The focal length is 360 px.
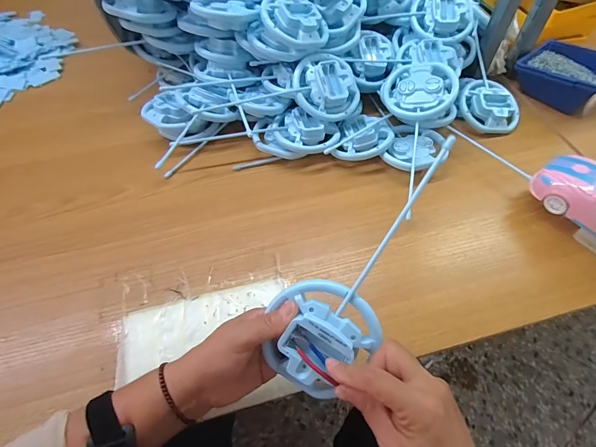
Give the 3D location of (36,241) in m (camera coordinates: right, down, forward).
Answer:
(-0.379, 0.027, 0.517)

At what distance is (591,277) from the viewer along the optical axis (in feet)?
1.45

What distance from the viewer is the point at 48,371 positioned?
403 mm

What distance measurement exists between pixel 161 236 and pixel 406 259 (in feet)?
1.11

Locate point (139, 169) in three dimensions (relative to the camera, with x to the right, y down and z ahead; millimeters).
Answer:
(-258, -87, 580)

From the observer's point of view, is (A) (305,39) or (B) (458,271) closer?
(B) (458,271)

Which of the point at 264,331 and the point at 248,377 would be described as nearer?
the point at 264,331

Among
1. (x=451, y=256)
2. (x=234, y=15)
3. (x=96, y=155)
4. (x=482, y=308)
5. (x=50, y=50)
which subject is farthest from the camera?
(x=50, y=50)

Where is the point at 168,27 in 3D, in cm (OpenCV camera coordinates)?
(-22.0, -33.3, 60.5)

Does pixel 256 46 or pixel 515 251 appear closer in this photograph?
pixel 515 251

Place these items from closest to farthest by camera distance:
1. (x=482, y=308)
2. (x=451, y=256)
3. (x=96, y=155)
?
(x=482, y=308) < (x=451, y=256) < (x=96, y=155)

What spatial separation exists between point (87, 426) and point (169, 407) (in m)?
0.07

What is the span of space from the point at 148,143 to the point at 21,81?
38.1 centimetres

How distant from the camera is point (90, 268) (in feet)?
1.57

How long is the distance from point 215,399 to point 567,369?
1.21m

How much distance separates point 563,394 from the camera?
1047 millimetres

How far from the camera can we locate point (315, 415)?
3.468ft

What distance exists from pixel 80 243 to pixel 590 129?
0.84 meters

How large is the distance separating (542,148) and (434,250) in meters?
0.27

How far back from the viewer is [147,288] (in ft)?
1.50

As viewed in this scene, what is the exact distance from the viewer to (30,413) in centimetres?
37.9

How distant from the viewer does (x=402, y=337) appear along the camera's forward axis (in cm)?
40.8

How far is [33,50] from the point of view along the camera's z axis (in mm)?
801
